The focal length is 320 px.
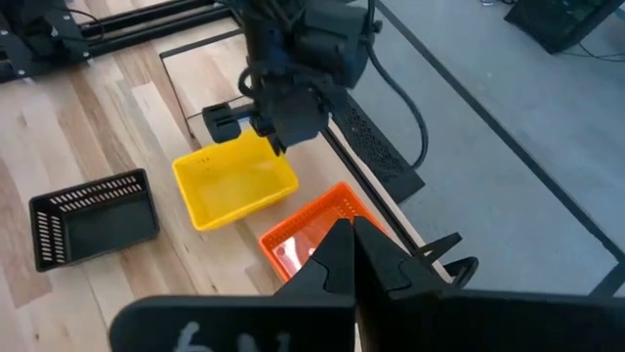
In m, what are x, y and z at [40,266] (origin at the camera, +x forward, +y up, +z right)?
(0.420, -0.120, -0.371)

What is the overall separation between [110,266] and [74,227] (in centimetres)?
8.9

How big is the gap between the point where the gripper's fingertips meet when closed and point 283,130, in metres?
0.269

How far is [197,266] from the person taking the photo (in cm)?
49.7

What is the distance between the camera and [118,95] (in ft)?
1.986

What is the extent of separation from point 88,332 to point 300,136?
15.97 inches

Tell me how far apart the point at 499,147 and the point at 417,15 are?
112.8cm

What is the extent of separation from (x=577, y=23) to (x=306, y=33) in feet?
8.729

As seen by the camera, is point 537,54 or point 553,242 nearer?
point 553,242

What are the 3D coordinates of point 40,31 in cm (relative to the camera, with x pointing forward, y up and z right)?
(55.5, 25.7, -48.9)

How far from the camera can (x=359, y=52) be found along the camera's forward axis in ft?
1.026

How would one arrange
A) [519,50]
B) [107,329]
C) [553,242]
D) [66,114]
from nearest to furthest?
[107,329] → [66,114] → [553,242] → [519,50]

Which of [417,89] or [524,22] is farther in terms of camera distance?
[524,22]

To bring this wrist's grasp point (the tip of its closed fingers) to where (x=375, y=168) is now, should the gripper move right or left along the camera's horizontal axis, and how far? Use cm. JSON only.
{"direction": "right", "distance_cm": 16.3}

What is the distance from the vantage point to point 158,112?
1.976 ft

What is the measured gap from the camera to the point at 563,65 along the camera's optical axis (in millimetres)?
2246

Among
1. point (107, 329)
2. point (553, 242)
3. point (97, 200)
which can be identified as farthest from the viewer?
point (553, 242)

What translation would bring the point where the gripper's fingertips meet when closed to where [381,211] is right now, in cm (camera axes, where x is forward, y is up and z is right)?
(45.0, -4.3, 10.3)

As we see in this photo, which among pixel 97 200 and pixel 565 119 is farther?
pixel 565 119

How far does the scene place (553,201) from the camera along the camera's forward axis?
1.710m

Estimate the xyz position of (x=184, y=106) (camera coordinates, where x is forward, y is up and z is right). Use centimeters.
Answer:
(61.7, 13.9, -26.0)

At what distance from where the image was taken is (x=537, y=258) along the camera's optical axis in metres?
1.544

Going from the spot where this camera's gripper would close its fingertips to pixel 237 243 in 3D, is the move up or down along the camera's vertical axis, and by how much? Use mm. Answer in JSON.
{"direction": "down", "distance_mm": 92}

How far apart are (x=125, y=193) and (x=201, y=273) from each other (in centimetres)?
18.4

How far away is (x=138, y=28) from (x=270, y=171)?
452 mm

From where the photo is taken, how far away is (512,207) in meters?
1.653

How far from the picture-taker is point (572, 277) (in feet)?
5.027
